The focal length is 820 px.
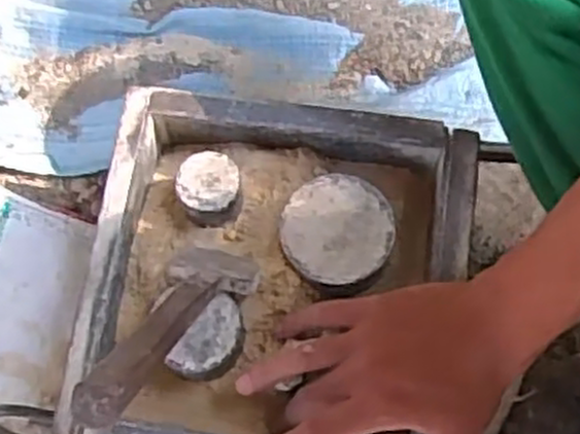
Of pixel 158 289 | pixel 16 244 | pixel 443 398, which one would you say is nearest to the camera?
pixel 443 398

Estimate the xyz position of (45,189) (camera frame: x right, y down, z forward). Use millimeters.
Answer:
(-199, -22, 664)

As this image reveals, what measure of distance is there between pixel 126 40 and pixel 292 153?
20.6 centimetres

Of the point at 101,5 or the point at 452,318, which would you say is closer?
the point at 452,318

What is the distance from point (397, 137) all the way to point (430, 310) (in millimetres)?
129

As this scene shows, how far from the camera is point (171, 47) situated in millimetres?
686

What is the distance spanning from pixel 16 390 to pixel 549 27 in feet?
1.48

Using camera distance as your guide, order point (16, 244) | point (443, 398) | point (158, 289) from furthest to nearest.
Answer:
point (16, 244) > point (158, 289) > point (443, 398)

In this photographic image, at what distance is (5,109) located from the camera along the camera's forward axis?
0.68 meters

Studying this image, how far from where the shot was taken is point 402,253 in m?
0.57

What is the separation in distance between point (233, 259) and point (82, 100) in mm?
225

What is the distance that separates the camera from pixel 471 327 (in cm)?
46.2

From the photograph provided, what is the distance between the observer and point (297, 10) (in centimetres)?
69.4

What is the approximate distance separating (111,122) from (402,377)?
0.34 meters

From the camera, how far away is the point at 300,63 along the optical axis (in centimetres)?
68.7

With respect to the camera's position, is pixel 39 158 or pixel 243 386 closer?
pixel 243 386

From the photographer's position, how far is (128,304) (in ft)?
1.78

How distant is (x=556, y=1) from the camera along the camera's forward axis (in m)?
0.43

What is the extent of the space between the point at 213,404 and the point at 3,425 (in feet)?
0.49

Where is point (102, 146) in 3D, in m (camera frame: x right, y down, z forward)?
(-0.151, -0.057, 0.661)

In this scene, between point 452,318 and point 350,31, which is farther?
point 350,31

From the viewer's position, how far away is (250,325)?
0.54 metres

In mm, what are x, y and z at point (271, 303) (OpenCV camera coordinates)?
(-12, 57, 537)
